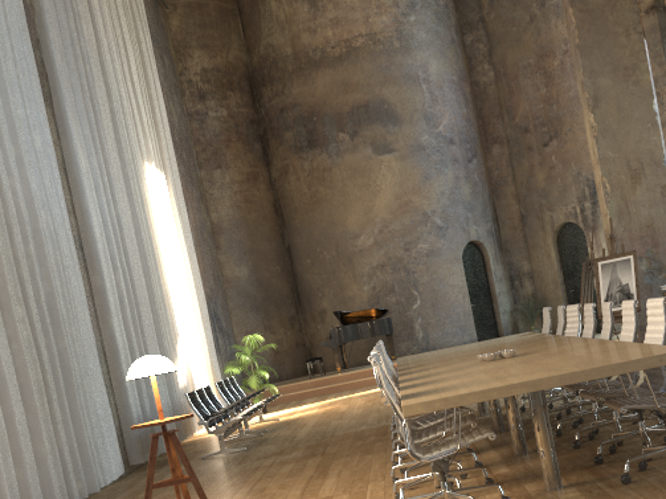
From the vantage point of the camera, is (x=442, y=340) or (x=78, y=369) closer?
(x=78, y=369)

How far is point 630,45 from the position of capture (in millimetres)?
19384

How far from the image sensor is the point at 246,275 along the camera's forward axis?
1045 inches

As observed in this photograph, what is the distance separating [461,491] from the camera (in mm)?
6758

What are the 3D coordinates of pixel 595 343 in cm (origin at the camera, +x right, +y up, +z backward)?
(193, -68, -845)

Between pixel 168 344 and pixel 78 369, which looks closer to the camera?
pixel 78 369

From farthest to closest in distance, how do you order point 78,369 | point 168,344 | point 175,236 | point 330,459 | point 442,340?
1. point 442,340
2. point 175,236
3. point 168,344
4. point 78,369
5. point 330,459

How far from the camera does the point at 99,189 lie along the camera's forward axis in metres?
15.3

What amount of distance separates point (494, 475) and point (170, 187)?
1360 cm

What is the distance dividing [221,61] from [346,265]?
5416mm

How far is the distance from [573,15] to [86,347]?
34.2 feet

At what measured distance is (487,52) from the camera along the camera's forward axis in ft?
91.8

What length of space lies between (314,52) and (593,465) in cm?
1971

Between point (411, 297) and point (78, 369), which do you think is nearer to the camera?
point (78, 369)

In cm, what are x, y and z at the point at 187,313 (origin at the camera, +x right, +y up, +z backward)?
(-243, -108, -1973)

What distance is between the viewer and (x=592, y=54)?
19.4m

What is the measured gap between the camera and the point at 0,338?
10.3 metres

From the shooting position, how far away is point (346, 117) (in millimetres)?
26124

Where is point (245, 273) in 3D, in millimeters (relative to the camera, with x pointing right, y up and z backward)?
(-1952, -560, -26531)

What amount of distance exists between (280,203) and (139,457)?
1386 centimetres

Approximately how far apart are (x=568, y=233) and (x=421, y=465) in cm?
1891

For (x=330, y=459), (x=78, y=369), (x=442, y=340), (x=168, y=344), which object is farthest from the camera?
(x=442, y=340)

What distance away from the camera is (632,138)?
19.3 m
